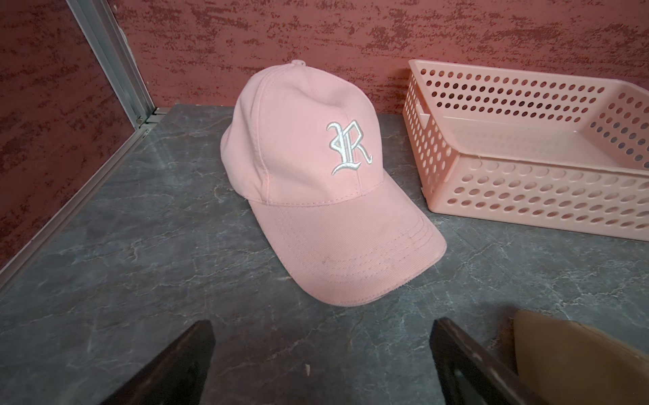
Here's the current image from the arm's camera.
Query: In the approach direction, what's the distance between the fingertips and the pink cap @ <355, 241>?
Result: Something like 9.1 cm.
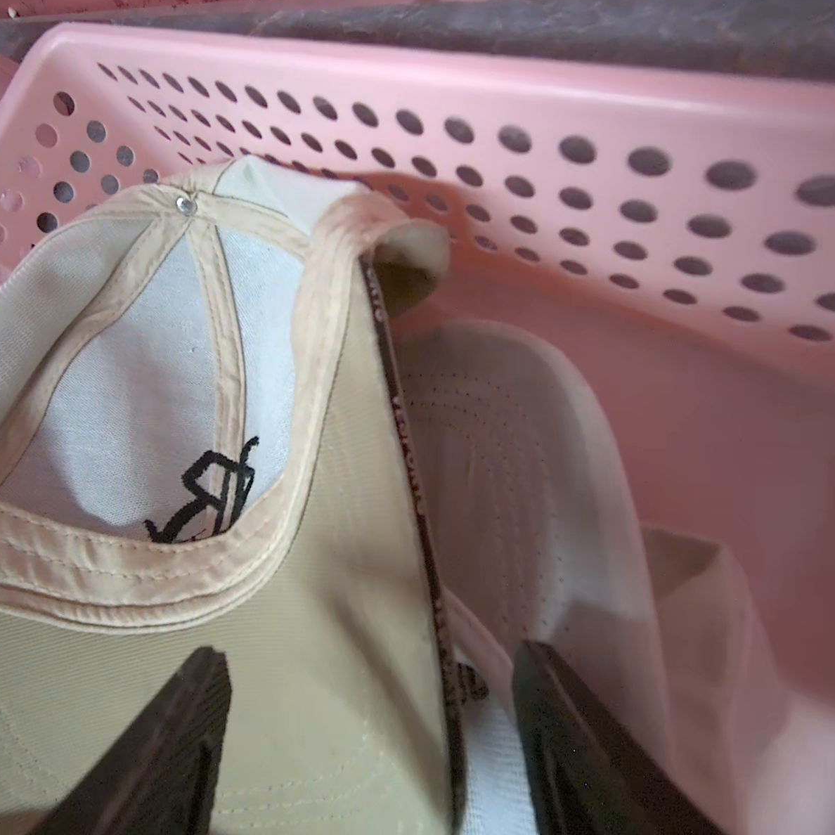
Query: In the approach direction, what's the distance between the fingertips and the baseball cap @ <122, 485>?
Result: Something like 8.7 cm.
